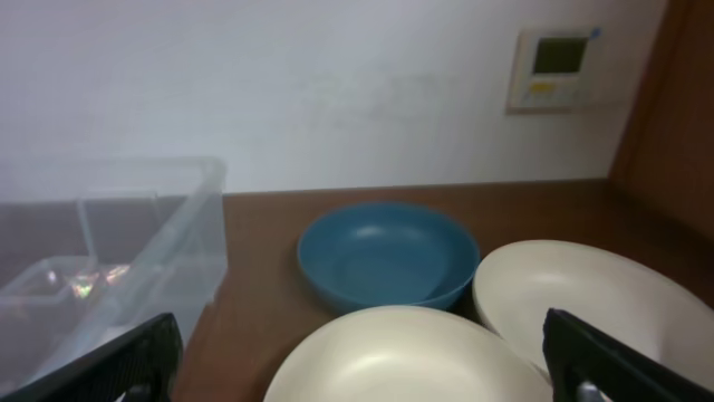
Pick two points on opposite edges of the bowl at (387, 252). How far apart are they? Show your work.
True size ~ 19.5 cm
Edge pixels: (298, 259), (477, 253)
Size in pixels = sqrt((477 - 298)**2 + (259 - 253)**2) = 179 px
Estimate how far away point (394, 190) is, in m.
0.651
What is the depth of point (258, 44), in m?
0.535
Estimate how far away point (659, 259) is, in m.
0.465
